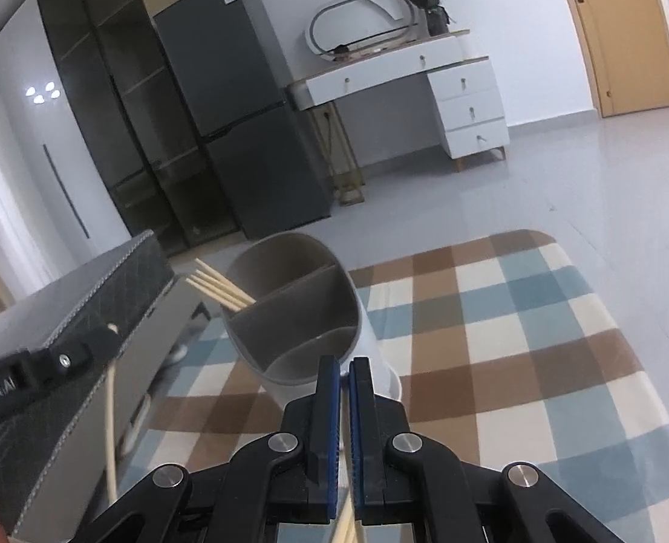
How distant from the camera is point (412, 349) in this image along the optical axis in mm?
406

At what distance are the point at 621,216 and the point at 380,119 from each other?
1559 millimetres

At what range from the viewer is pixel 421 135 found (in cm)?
219.5

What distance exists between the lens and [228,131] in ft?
5.71

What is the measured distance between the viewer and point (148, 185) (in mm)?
2029

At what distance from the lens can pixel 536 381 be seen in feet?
0.98

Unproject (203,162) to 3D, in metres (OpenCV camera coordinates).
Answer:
(-0.734, -0.608, 1.934)

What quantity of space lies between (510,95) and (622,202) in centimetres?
126.0

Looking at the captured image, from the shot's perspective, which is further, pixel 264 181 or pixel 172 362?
pixel 264 181

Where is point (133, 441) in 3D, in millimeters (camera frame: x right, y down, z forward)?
(-612, 513, 925)

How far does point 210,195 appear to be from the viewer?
2040mm

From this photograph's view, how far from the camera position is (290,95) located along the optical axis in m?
1.75

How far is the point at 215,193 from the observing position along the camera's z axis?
2.03 m

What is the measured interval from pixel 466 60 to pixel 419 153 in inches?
30.62

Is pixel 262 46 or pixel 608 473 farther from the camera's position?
pixel 262 46

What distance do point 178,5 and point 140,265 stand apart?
1.36 metres

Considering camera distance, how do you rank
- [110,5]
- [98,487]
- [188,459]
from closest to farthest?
[188,459]
[98,487]
[110,5]

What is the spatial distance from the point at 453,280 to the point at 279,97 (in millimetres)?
1497

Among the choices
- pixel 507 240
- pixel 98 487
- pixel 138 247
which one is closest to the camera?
pixel 507 240

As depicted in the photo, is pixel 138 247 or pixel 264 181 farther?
pixel 264 181

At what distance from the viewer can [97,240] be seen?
2.27 metres

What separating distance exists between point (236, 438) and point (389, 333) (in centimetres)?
21.9

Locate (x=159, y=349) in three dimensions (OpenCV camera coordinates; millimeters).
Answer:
(-538, 238, 1043)
